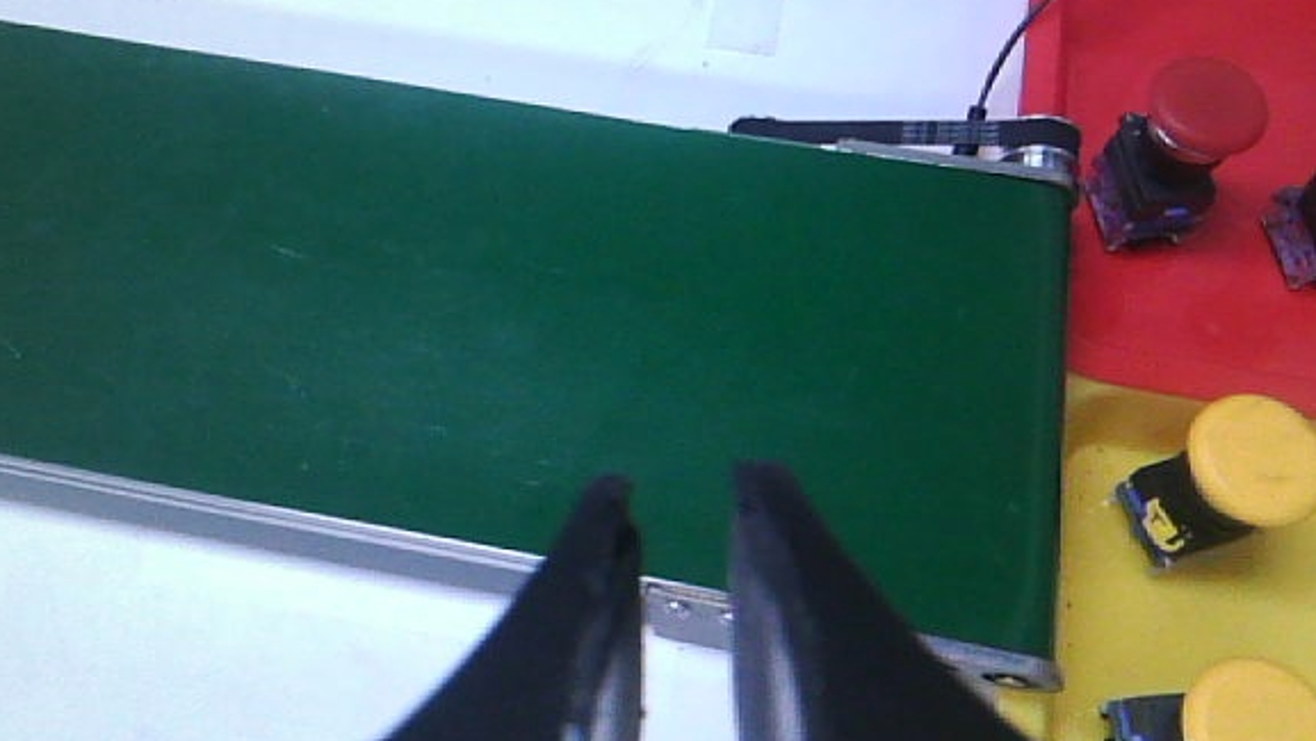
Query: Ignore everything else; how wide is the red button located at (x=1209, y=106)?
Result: 0.036 m
